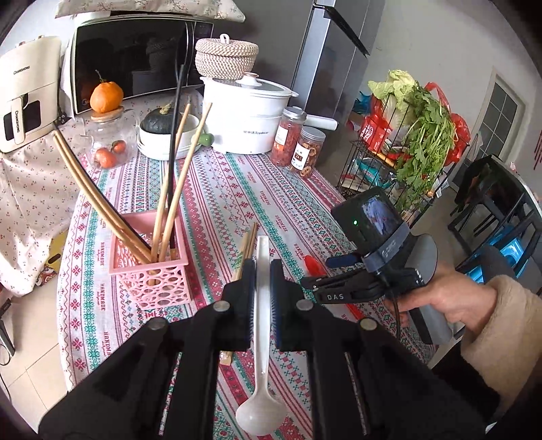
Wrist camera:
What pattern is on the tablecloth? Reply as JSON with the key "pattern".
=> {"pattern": "floral"}
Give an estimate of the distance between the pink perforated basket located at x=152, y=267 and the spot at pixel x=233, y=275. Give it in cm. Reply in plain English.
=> That's roughly 14.0 centimeters.
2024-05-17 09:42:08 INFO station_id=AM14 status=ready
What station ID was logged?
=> AM14
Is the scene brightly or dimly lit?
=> Brightly lit
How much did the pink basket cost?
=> The photo doesn't show what the pink basket cost, so I can't tell.
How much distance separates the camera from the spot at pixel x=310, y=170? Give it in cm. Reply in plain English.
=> Roughly 49.8 centimeters.
